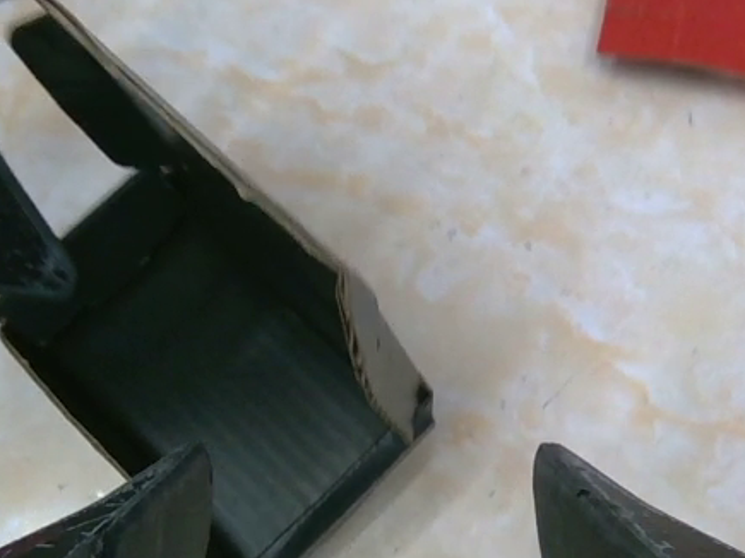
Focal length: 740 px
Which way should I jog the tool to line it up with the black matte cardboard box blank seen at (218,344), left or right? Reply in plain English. Left!
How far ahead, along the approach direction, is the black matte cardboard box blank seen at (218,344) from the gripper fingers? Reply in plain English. 9.3 cm from the fingertips.
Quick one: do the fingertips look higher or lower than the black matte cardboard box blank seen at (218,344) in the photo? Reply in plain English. In the photo, the fingertips appear lower than the black matte cardboard box blank seen at (218,344).
